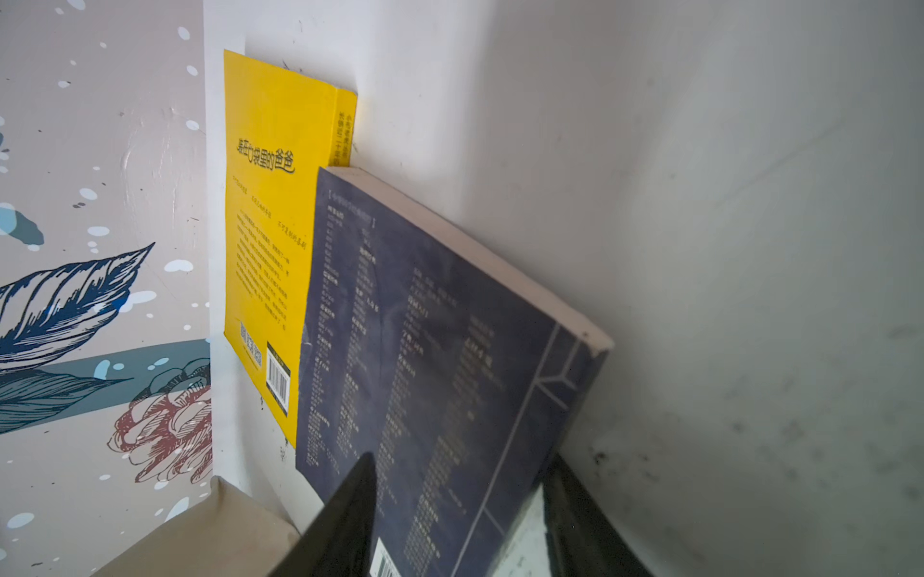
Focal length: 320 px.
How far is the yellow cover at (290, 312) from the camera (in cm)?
18.2
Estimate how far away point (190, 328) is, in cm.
45.5
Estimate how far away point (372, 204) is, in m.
0.118
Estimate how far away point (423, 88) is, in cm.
11.7
